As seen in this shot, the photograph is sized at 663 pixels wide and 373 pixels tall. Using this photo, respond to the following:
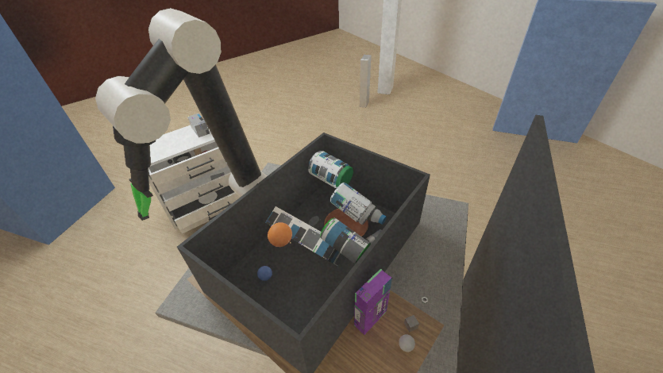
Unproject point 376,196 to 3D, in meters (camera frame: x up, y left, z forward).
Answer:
(-0.035, -0.160, 1.186)

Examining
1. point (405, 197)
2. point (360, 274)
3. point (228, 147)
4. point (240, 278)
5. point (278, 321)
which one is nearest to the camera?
point (278, 321)

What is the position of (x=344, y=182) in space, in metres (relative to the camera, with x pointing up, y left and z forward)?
(0.014, -0.044, 1.093)

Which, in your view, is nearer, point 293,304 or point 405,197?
point 293,304

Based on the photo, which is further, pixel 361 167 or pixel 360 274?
pixel 361 167

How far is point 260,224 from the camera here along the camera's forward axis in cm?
106.9

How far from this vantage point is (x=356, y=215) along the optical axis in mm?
1010

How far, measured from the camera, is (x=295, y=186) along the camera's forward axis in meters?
1.148

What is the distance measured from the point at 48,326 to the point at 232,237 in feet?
4.712

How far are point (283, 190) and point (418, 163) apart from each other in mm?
1639

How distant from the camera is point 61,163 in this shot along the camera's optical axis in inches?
80.13

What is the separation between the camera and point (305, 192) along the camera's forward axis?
121.4cm

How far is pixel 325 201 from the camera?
123.3 centimetres

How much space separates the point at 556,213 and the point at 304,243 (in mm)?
599

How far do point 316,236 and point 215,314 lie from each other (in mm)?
355

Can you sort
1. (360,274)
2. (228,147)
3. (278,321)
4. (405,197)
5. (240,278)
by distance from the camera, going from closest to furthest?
(278,321), (360,274), (228,147), (240,278), (405,197)

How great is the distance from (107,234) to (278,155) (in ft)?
4.063

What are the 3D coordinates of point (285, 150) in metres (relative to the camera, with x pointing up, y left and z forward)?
(0.288, 0.368, 2.683)

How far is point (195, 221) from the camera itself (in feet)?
6.545

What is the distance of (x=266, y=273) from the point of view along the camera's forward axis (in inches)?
38.35

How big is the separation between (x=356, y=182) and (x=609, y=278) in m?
1.571

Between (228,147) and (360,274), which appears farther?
(228,147)

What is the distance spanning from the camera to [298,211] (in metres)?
1.200
